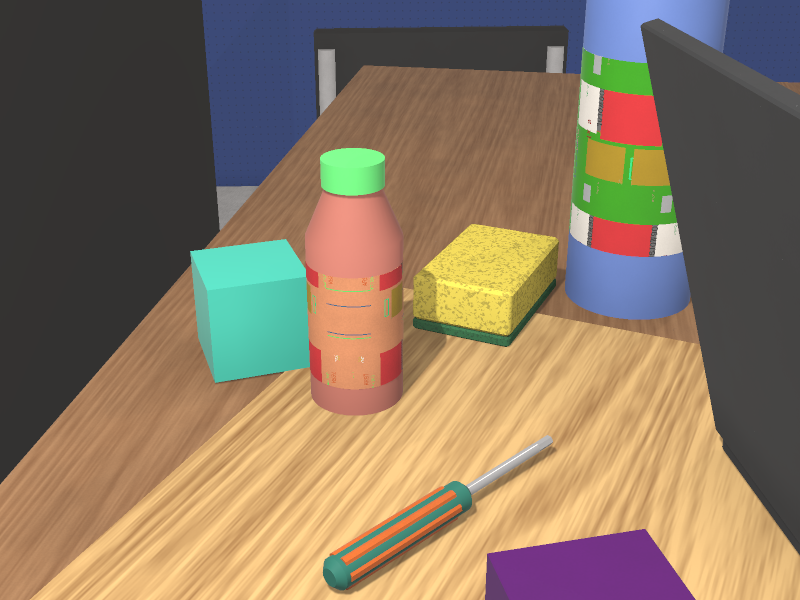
Prompt: Verify: the cube at x=251, y=309 has smaller depth from the camera than the screwdriver at x=412, y=525. Answer yes or no.
Response: No

Prompt: Camera distance of the surface at x=522, y=68?
Response: ~175.4 centimeters

Prompt: Find the depth of the surface at x=664, y=282.
Response: ~60.7 centimeters

Prompt: Judging from the image, how far is the cube at x=251, y=309 from the bottle at x=354, y=287?
Response: ~7.4 centimeters

Prompt: How far away does the surface at x=563, y=254 sit from the point where this was shot?
Response: ~70.3 centimeters

